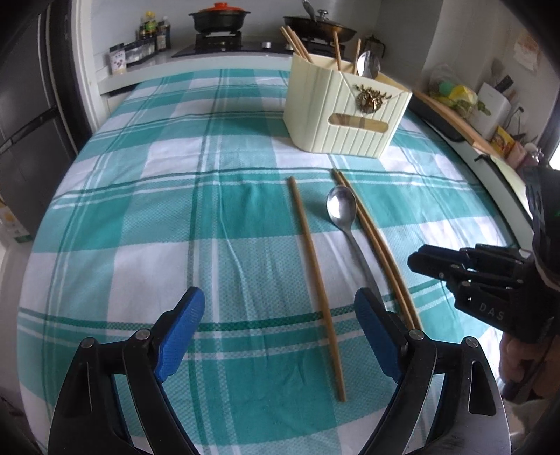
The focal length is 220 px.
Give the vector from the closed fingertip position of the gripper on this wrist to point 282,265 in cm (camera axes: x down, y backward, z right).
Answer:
(-0.6, -5.5, 0.4)

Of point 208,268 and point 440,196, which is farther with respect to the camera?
point 440,196

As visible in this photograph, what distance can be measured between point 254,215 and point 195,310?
0.418ft

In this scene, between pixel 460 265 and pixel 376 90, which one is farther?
pixel 376 90

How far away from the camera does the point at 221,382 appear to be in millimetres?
123

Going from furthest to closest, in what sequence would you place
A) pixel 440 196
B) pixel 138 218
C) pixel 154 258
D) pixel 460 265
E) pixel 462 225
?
pixel 440 196
pixel 462 225
pixel 138 218
pixel 154 258
pixel 460 265

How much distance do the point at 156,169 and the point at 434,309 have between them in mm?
360

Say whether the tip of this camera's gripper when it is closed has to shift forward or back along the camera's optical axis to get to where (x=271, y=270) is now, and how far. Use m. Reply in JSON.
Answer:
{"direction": "forward", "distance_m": 0.050}

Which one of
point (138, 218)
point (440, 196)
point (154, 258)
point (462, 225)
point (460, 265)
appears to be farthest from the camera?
point (440, 196)

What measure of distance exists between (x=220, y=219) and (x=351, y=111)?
0.208m

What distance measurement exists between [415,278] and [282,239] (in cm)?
14.7

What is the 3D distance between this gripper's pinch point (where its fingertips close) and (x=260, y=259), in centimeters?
5.8

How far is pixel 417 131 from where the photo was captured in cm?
43.5

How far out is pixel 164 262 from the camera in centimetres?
17.0

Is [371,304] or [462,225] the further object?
[462,225]

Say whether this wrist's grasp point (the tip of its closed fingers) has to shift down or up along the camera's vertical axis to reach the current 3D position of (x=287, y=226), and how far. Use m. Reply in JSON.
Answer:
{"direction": "up", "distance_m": 0.039}

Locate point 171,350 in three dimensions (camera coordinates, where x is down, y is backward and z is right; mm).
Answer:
(47, -69, -42)

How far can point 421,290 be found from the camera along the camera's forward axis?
184 mm

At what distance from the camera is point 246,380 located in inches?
4.99

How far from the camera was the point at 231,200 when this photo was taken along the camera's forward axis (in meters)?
0.221

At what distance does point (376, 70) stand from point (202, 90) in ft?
1.242

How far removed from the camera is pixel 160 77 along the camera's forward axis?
18.13 inches

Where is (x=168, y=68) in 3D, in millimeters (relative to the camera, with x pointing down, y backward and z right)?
(-490, -447, -328)

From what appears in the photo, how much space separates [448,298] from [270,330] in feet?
0.661

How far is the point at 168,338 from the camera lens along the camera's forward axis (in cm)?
7.0

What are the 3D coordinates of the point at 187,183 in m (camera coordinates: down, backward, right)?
(-0.055, -0.228, -0.104)

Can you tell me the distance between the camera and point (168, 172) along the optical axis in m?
0.235
